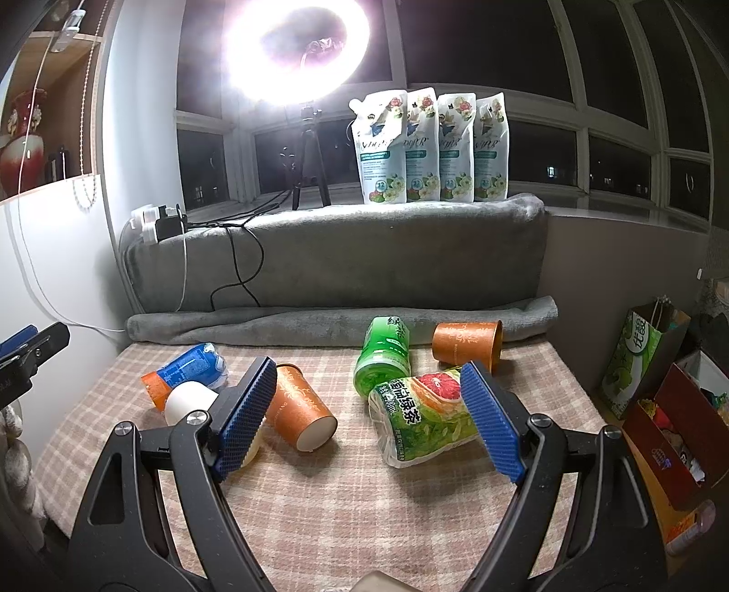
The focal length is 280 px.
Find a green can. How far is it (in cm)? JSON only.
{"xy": [385, 355], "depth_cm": 29.8}
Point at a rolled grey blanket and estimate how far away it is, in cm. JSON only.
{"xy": [342, 321], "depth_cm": 41.9}
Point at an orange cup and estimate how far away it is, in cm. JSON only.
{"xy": [299, 407], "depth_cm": 24.6}
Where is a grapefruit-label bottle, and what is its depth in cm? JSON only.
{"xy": [421, 417], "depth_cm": 20.2}
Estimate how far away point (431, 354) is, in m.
0.390
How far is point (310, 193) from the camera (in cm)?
115.1
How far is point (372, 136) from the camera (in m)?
0.467
